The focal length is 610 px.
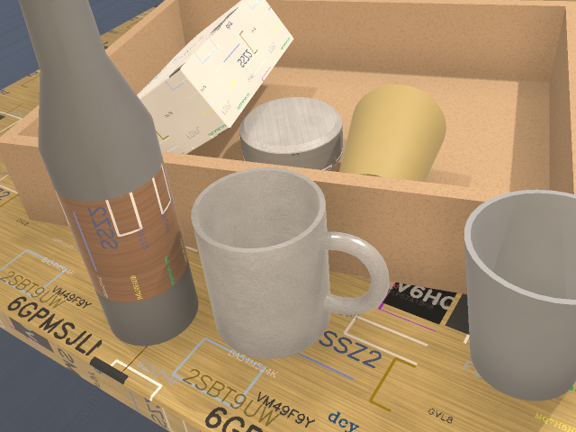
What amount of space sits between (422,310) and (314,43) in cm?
34.6

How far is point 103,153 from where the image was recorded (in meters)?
0.289

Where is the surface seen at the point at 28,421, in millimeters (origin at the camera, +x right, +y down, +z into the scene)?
(-411, 325, 942)

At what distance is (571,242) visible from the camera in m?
0.329

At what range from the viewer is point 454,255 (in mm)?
373

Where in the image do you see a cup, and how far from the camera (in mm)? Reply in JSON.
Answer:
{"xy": [394, 134], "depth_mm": 414}

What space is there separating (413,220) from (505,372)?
98 millimetres

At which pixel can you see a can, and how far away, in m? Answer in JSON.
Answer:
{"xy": [293, 134], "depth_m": 0.482}

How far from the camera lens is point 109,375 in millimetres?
362

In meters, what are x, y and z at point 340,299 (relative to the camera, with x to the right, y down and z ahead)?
(0.031, 0.049, 0.360)

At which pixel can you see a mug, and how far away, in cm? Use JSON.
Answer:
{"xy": [280, 278], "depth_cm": 32.1}

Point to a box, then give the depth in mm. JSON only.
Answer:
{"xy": [214, 76], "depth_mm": 474}

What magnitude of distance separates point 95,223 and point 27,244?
0.597 feet

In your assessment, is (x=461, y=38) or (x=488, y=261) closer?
(x=488, y=261)

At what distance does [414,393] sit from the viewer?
337 mm

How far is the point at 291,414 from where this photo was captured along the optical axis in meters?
0.332

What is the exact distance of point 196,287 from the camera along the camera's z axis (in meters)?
0.412

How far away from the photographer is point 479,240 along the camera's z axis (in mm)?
323

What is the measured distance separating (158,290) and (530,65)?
41.9cm

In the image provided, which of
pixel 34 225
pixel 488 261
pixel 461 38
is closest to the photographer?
pixel 488 261
